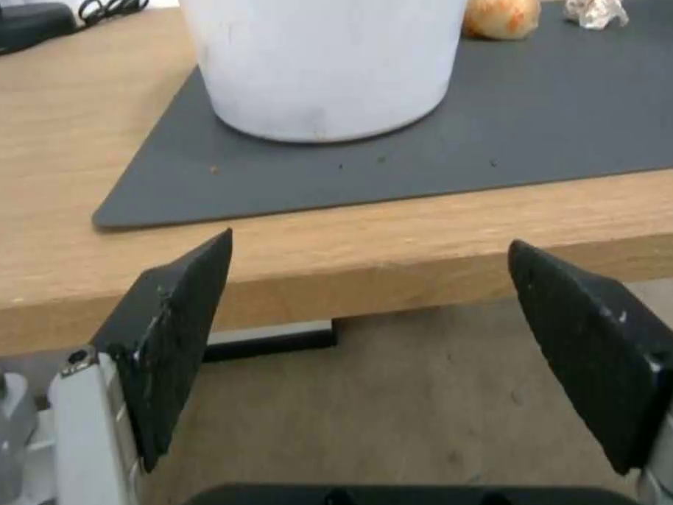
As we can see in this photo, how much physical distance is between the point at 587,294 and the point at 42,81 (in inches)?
19.77

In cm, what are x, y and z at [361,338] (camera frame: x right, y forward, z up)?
(8.3, 115.5, -20.7)

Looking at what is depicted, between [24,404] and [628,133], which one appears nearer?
[24,404]

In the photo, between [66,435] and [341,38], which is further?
[341,38]

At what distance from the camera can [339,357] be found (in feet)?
3.646

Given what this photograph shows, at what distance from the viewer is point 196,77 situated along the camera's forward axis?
1.156 feet

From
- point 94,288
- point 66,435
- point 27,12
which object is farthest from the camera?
point 27,12

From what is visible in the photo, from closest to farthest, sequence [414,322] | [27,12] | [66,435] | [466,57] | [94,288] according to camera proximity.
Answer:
1. [66,435]
2. [94,288]
3. [466,57]
4. [27,12]
5. [414,322]

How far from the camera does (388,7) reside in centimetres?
19.1

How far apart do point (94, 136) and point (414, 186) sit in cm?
24.5

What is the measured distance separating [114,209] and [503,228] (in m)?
0.206

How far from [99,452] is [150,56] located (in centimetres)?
46.1

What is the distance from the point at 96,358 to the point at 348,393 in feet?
3.247

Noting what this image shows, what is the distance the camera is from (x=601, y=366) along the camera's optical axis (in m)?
0.084

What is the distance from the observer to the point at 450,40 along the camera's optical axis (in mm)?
235

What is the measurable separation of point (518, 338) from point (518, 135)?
1032 mm

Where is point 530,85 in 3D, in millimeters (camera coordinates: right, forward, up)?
(157, 286, 102)

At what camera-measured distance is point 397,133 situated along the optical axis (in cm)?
24.0

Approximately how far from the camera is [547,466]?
0.855 m

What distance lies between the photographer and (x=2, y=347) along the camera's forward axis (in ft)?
0.556

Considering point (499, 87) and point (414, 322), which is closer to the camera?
point (499, 87)

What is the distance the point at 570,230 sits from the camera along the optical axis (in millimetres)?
167

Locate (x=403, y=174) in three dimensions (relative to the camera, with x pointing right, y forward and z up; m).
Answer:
(0.038, 0.205, 0.034)
